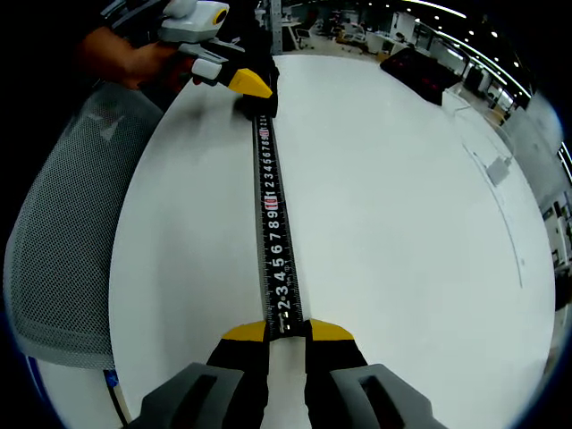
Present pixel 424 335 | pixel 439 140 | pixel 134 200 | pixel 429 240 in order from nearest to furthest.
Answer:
1. pixel 424 335
2. pixel 429 240
3. pixel 134 200
4. pixel 439 140

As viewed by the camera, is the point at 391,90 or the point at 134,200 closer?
the point at 134,200

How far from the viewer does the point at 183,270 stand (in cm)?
14.3

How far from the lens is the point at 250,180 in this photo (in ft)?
0.579

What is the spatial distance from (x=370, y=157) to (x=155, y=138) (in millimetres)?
319

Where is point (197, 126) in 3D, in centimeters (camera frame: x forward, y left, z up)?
(22.6, 13.2, 15.0)

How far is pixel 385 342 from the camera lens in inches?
4.53

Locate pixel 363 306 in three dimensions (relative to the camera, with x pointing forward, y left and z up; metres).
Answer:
(0.129, -0.058, -0.059)

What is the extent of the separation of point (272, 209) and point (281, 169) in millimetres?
60

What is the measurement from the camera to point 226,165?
187 millimetres

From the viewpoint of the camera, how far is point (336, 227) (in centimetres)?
15.5

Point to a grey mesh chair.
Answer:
[63,242]

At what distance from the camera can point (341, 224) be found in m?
0.156

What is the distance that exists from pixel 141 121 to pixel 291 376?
1.409 feet

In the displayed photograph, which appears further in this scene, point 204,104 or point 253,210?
point 204,104

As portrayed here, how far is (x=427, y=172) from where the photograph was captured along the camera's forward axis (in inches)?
7.12

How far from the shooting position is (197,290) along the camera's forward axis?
0.136 metres

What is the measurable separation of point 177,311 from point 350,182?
196mm
